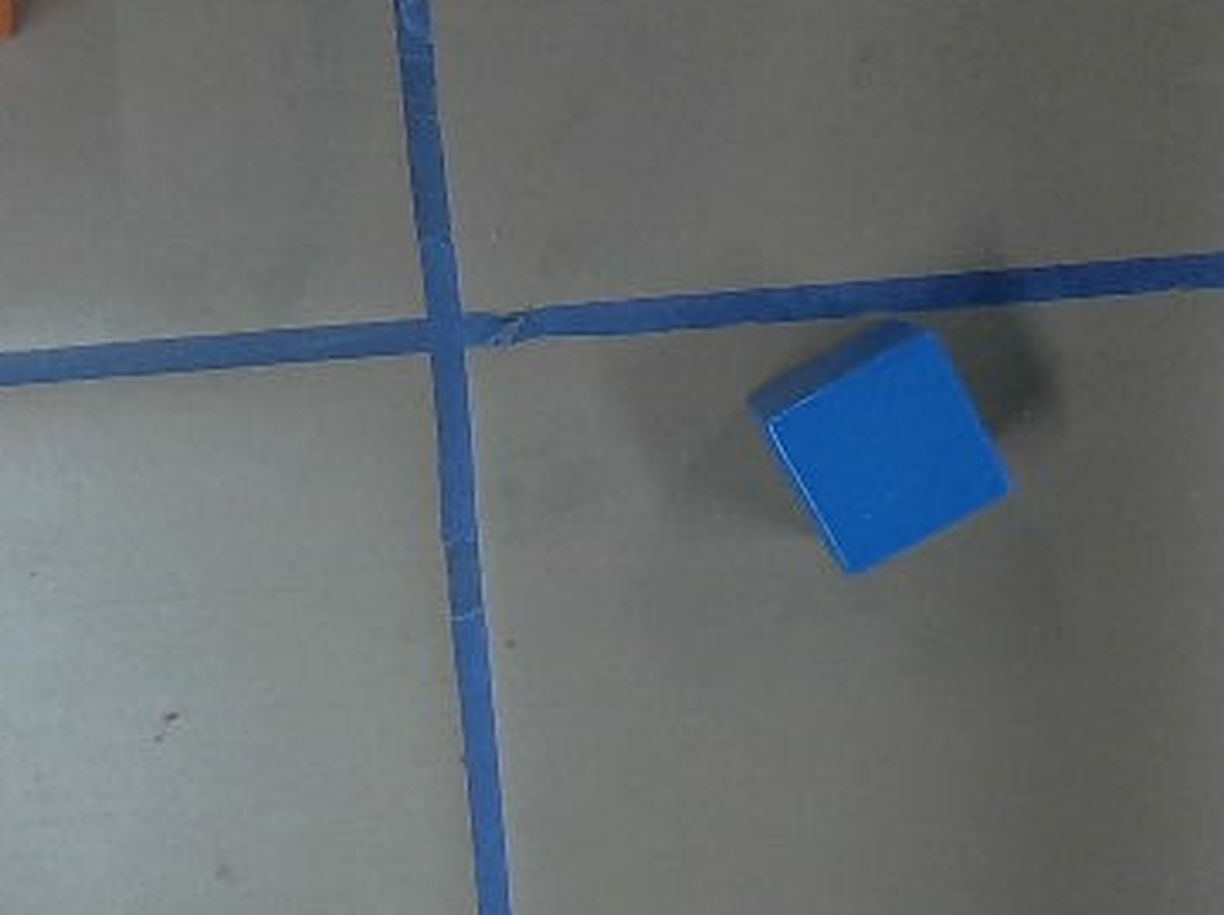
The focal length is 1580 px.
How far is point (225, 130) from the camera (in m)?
0.447
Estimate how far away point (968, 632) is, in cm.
47.3
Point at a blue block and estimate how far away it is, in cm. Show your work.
Pixel: (876, 435)
Edges: (797, 488), (967, 397)
Size in the image = √((967 - 797)² + (488 - 397)²) = 193 px
Physical size ≈ 4.9 cm
Depth = focal length · physical size / size in the image = 1580 · 4.9 / 193 = 40.1 cm
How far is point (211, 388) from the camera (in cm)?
46.2
